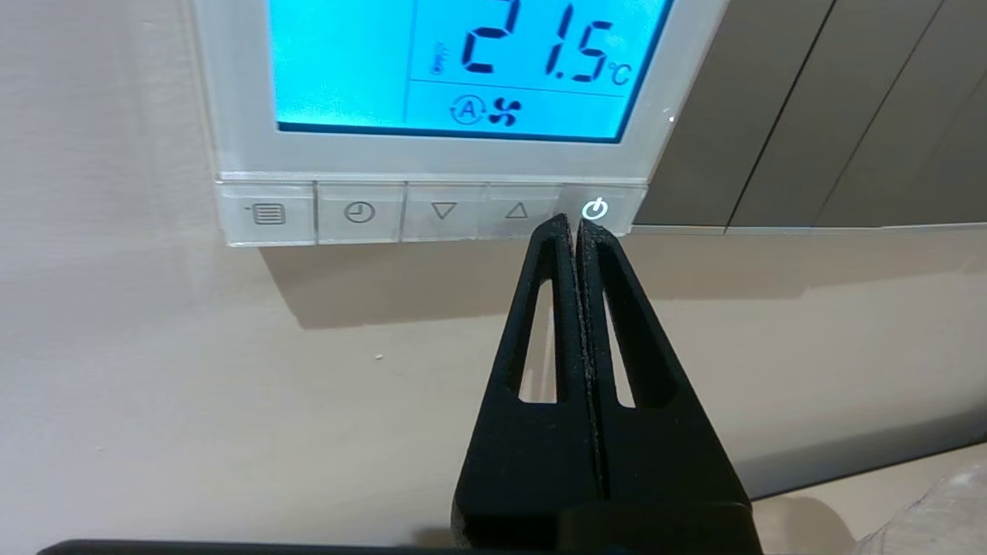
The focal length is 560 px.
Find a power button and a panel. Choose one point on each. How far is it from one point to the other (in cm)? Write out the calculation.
Power button: at (596, 209), depth ≈ 13.1 cm
Panel: at (234, 66), depth ≈ 8.7 cm
Difference in the image plane ≈ 6.5 cm
Depth difference = 13.1 - 8.7 = 4.4 cm
Total distance = √(difference in the image plane² + depth difference²) = √(6.5² + 4.4²) = 7.8 cm
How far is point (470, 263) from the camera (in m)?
0.156
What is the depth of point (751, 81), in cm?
12.5
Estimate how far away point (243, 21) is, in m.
0.083
